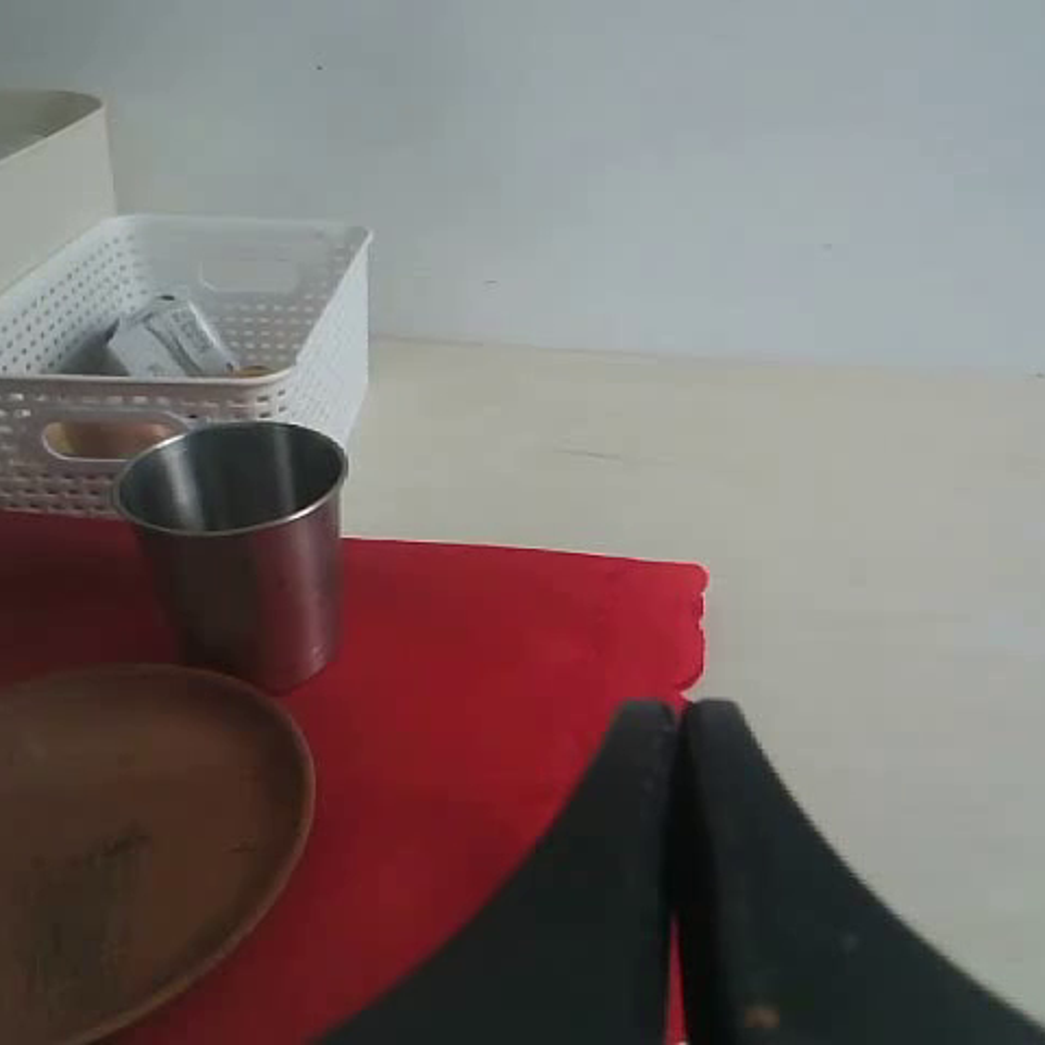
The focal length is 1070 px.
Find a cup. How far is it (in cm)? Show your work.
Position in the image: (231, 506)
Edge pixels: (221, 669), (233, 423)
Size in the image = sqrt((233 - 221)^2 + (669 - 423)^2) = 246 px
Physical size ≈ 9.1 cm
Depth = focal length * physical size / size in the image = 1070 * 9.1 / 246 = 39.6 cm
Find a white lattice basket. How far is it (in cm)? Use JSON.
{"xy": [279, 284], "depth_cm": 62.4}
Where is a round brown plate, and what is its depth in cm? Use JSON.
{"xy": [144, 793], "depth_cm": 34.7}
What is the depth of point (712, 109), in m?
0.610
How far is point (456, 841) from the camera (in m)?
0.339
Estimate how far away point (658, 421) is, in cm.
61.6
